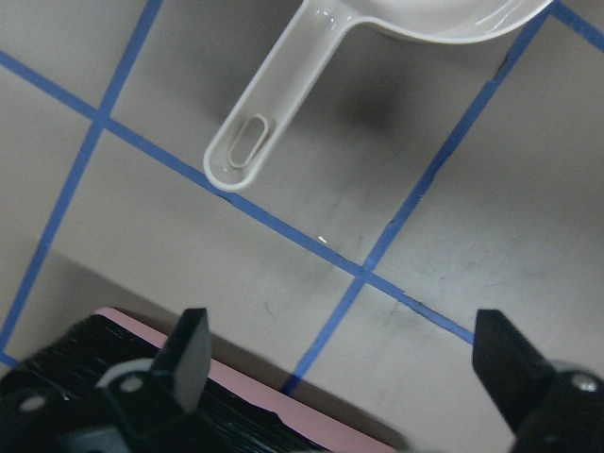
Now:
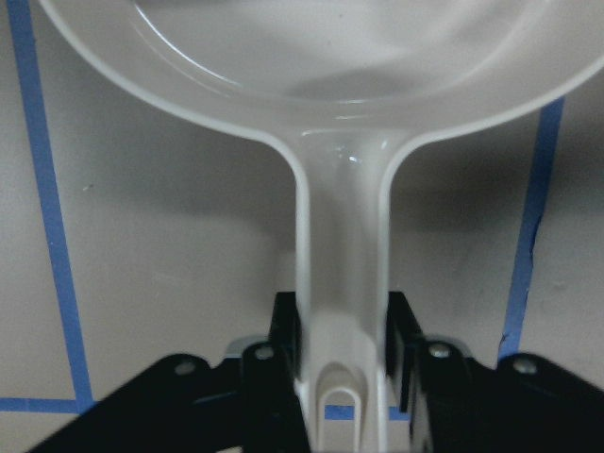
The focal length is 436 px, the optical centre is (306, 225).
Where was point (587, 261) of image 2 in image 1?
[508, 200]
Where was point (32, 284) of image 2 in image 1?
[152, 69]
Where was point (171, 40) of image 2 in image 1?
out of view
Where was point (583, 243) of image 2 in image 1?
[510, 186]
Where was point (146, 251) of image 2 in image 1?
[236, 77]
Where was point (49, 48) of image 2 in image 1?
out of view
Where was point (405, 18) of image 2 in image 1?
out of view
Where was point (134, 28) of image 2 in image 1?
out of view
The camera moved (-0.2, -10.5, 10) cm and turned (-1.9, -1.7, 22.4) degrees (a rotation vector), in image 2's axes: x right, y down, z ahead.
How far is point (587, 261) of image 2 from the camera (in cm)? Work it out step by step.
Match in image 1: (508, 200)
Lens distortion: small
With the camera's turn undone = (508, 200) rotated by (1.9, 1.7, -22.4) degrees = (497, 106)
Disparity in y = 106 − 261 = -155 px
Pixels from centre = 106 − 225 = -119 px
Depth = (focal length × move down − pixels from centre × move ahead) / disparity = (436 × (-10.5) − (-119) × 10) / (-155) = (-4578 − (-1190)) / (-155) = -3388 / (-155) = 21.9 cm
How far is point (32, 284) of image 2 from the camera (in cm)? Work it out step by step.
Match in image 1: (152, 69)
Lens distortion: small
With the camera's turn undone = (152, 69) rotated by (1.9, 1.7, -22.4) degrees = (114, 123)
Disparity in y = 123 − 284 = -161 px
Pixels from centre = 123 − 225 = -102 px
Depth = (focal length × move down − pixels from centre × move ahead) / disparity = (436 × (-10.5) − (-102) × 10) / (-161) = (-4578 − (-1020)) / (-161) = -3558 / (-161) = 22.1 cm
